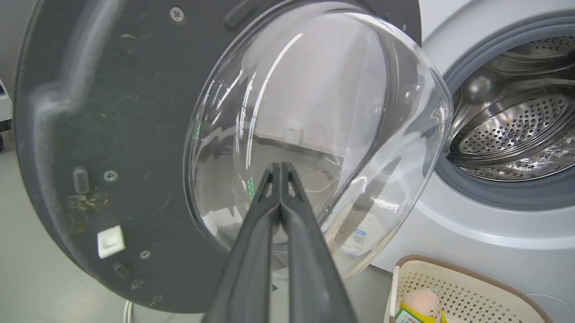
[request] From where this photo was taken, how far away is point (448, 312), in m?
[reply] 0.519 m
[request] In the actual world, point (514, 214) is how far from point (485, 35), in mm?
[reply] 346 mm
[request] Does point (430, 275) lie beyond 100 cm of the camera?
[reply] no
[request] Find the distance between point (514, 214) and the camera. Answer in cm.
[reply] 40.7 cm
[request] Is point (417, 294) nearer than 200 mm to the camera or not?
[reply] no
